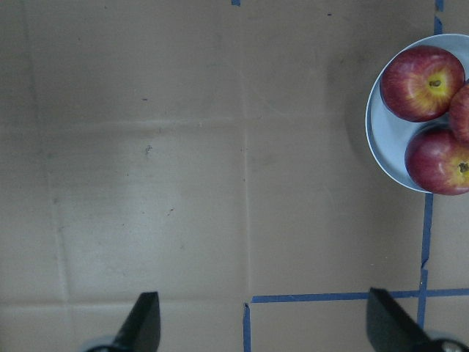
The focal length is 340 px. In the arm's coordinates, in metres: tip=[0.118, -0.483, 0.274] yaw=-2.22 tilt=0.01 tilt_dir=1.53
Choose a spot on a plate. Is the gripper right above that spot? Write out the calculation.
Plate: pixel (382, 139)
Where the gripper would land: (248, 199)
Gap right in the picture: about 0.162 m
Gap up in the picture: about 0.073 m
Picture right, in the arm's axes = (cos(yaw), sin(yaw)) = (cos(-2.22), sin(-2.22)) = (-0.605, -0.797)
Picture up, in the arm's axes = (-sin(yaw), cos(yaw)) = (0.797, -0.605)
Move = gap right * picture right + gap up * picture up = 0.162 * (-0.605, -0.797) + 0.073 * (0.797, -0.605) = (-0.040, -0.173) m
Target = tip + move = (0.118, -0.483) + (-0.040, -0.173) = (0.078, -0.656) m
Distance to move = sqrt((-0.040)^2 + (-0.173)^2) = 0.178 m
Lined up (within 0.02 m)? 0.178 >= 0.02, so no
